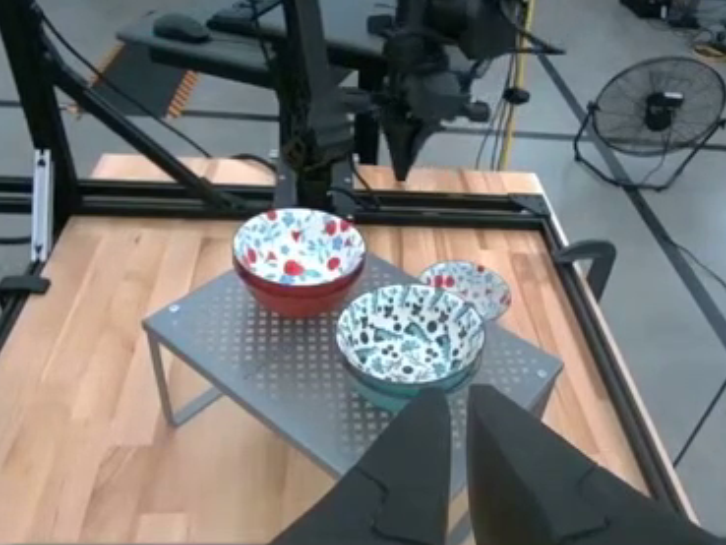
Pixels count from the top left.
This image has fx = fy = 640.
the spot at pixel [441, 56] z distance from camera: 67.5 cm.
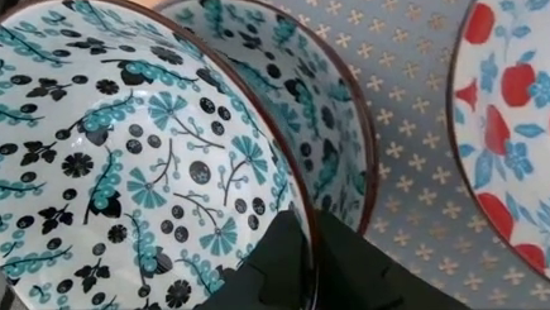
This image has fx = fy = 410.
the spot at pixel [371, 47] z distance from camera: 19.0 cm.
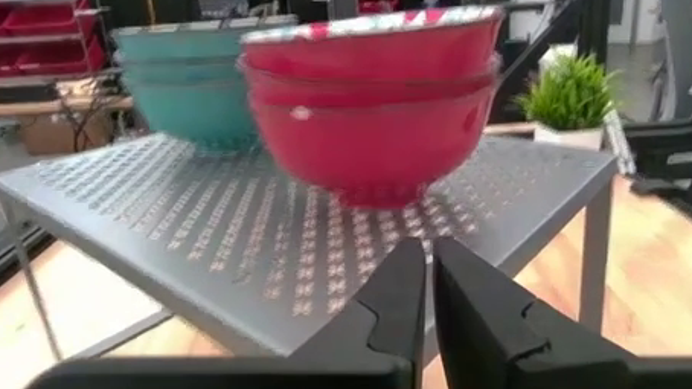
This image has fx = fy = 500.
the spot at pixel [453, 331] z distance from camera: 8.6 cm.
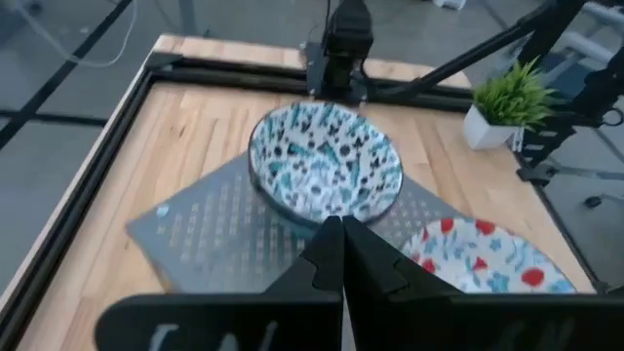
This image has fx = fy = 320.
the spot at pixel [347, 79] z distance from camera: 63.5 cm.
